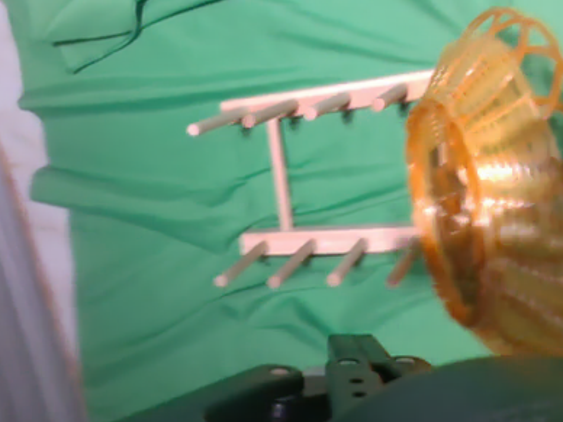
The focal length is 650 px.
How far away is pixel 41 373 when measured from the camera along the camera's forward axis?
0.704 meters

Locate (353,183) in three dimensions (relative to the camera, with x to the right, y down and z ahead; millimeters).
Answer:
(57, -22, 529)

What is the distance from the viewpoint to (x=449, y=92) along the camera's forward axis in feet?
1.178

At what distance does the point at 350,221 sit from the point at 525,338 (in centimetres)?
21.9

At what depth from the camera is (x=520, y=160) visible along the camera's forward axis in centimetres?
30.8

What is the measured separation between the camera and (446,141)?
355mm

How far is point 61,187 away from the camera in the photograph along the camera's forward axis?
60.7 centimetres

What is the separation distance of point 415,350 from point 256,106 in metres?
0.238

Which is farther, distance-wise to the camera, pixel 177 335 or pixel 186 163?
pixel 177 335

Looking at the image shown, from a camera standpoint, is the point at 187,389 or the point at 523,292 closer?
the point at 523,292

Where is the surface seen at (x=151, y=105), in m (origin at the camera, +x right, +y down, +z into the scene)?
(-0.114, -0.093, 0.571)

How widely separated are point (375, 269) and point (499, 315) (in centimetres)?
19.2

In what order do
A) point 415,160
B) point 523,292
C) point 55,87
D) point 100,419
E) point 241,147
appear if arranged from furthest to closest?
1. point 100,419
2. point 55,87
3. point 241,147
4. point 415,160
5. point 523,292

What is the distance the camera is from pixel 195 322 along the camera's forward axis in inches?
24.20

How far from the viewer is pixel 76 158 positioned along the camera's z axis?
61.0cm

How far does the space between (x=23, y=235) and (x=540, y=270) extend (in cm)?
51.9

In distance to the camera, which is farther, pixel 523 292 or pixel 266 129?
pixel 266 129

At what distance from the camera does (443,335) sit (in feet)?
1.759

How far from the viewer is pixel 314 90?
0.513m

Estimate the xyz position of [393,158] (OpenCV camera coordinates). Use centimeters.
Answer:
(8.7, -4.0, 51.2)

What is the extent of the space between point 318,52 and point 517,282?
0.256 m

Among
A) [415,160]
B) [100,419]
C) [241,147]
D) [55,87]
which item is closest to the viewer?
[415,160]

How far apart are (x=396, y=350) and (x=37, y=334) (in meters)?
0.383
